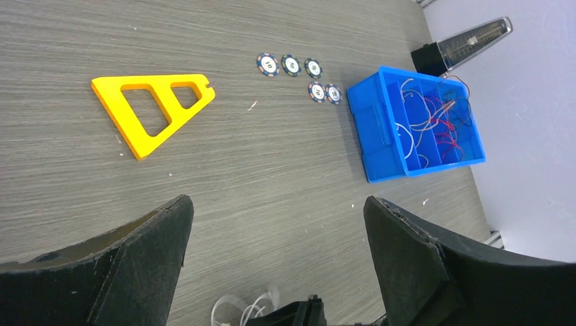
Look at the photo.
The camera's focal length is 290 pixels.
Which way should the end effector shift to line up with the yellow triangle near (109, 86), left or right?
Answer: Left
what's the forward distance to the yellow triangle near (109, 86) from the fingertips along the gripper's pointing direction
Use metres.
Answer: About 0.184 metres
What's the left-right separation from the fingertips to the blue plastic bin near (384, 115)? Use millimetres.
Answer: 172 millimetres right
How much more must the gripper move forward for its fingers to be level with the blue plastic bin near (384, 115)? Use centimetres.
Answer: About 30.9 centimetres
